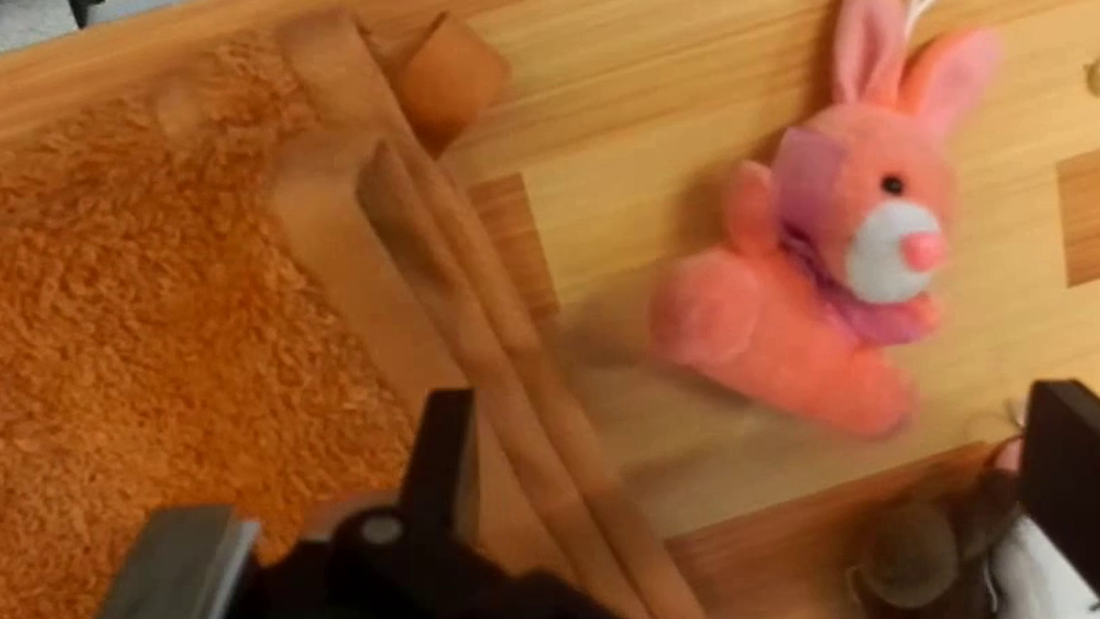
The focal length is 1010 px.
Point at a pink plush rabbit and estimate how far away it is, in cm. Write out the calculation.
Position in the image: (853, 189)
Endpoints: (761, 399), (918, 53)
Span in pixels = √((918 − 761)² + (399 − 53)²) = 380 px
Real span ≈ 7.5 cm
Depth = focal length × real span ÷ span in pixels = 1010 × 7.5 ÷ 380 = 19.9 cm
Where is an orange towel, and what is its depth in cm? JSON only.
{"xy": [55, 410], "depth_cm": 18.0}
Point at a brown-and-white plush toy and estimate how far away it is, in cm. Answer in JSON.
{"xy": [920, 561], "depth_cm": 22.0}
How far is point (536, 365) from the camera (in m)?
0.199
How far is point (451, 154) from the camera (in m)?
0.194
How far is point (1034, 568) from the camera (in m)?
0.205
